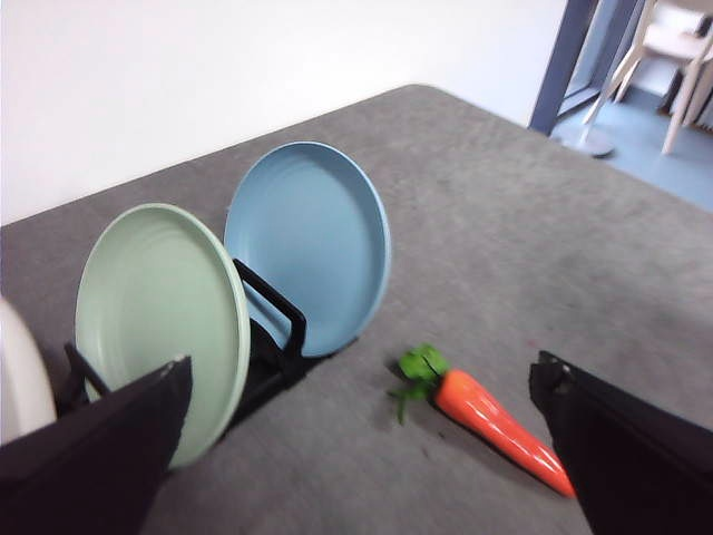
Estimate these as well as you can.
For alignment with the carrot @ (496, 419), the direction of travel is right.
The remaining forward travel before the fingers are even with the green plate @ (157, 311) is 27.5 centimetres.
The forward offset of the carrot @ (496, 419) from the gripper's fingertips along the approach axis is 26.2 centimetres.
Measured sideways from the fingers, the position of the green plate @ (157, 311) is 17.5 centimetres left.
